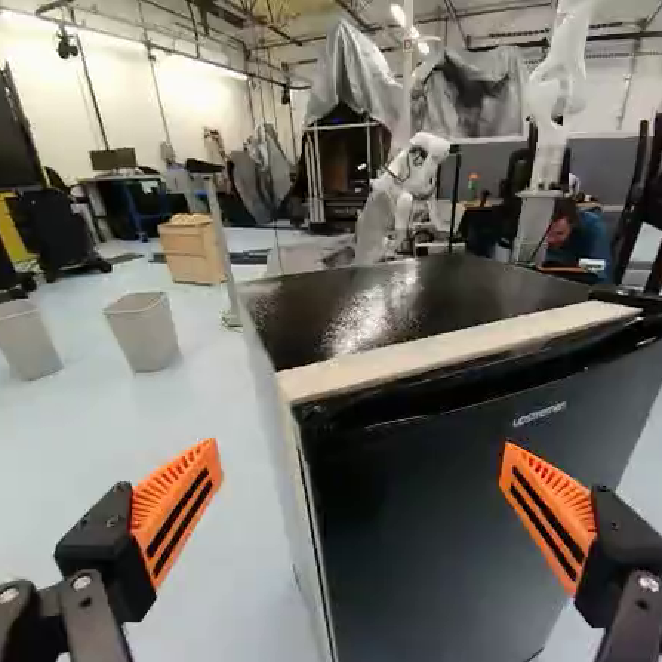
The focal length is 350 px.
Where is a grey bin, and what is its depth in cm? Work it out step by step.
Location: (22, 338)
Endpoints: (2, 302), (39, 376)
Size in pixels = sqrt((39 - 2)^2 + (376 - 302)^2) = 83 px
Real size ≈ 44.3 cm
Depth = focal length * real size / size in pixels = 350 * 44.3 / 83 = 186.8 cm
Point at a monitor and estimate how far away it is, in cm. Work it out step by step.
Location: (111, 157)
Endpoints: (91, 161), (135, 157)
Size in pixels = sqrt((135 - 91)^2 + (161 - 157)^2) = 44 px
Real size ≈ 65.4 cm
Depth = focal length * real size / size in pixels = 350 * 65.4 / 44 = 520.2 cm
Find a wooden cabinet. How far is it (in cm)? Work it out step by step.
Location: (191, 249)
Endpoints: (183, 214), (196, 284)
Size in pixels = sqrt((196 - 183)^2 + (284 - 214)^2) = 71 px
Real size ≈ 63.0 cm
Depth = focal length * real size / size in pixels = 350 * 63.0 / 71 = 310.6 cm
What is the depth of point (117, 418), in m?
1.61
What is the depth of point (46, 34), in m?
4.32
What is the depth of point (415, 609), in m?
0.44
